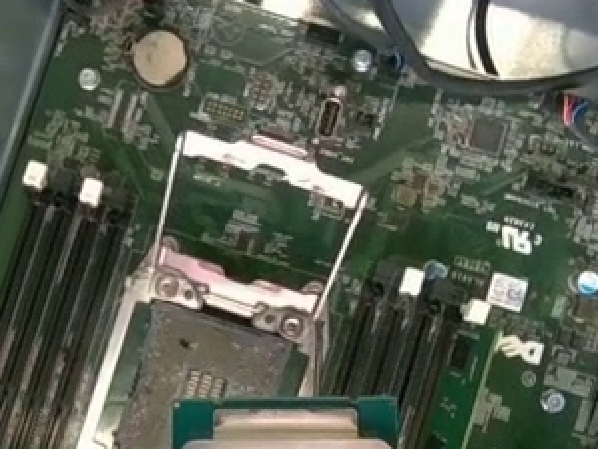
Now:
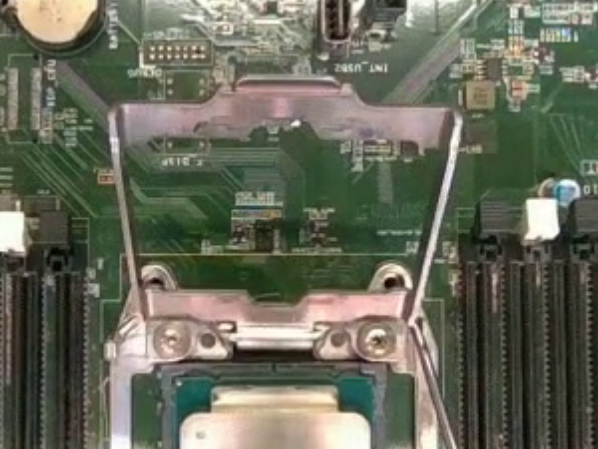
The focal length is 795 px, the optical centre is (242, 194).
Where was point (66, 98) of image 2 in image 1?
[147, 118]
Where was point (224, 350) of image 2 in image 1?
[197, 303]
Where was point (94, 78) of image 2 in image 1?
[168, 111]
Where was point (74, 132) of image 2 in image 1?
[146, 141]
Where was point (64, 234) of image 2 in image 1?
[123, 202]
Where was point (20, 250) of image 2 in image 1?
[93, 204]
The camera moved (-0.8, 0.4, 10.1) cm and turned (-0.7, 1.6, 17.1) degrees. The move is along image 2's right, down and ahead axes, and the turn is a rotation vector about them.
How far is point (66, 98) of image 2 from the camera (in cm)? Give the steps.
In image 1: (147, 118)
Lens distortion: small
Without the rotation = (147, 118) rotated by (0.7, -1.6, -17.1) degrees = (105, 143)
Disparity in y = 143 - 98 = 45 px
Pixels from centre = 143 - 194 = -51 px
Depth = (focal length × move down - pixels from centre × move ahead) / disparity = (795 × 0.4 - (-51) × 10.1) / 45 = (318 - (-515.1)) / 45 = 833.1 / 45 = 18.5 cm
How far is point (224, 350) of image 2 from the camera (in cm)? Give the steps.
In image 1: (197, 303)
Lens distortion: small
Without the rotation = (197, 303) rotated by (0.7, -1.6, -17.1) degrees = (208, 305)
Disparity in y = 305 - 350 = -45 px
Pixels from centre = 305 - 194 = 111 px
Depth = (focal length × move down - pixels from centre × move ahead) / disparity = (795 × 0.4 - 111 × 10.1) / (-45) = (318 - 1121.1) / (-45) = -803.1 / (-45) = 17.8 cm
